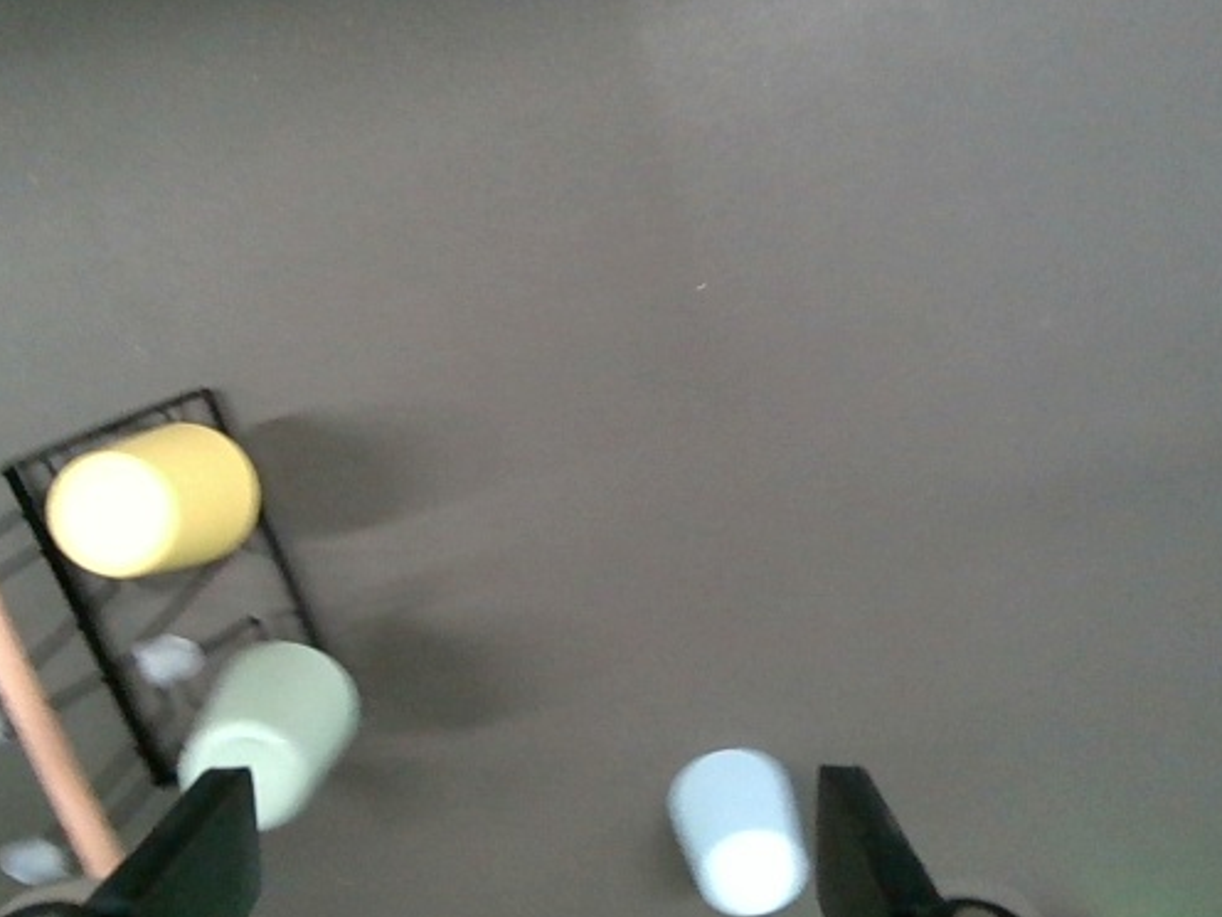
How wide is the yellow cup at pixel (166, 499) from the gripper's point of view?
around 6.4 cm
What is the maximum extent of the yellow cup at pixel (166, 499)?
around 10.8 cm
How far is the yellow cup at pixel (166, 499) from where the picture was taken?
around 42.6 cm
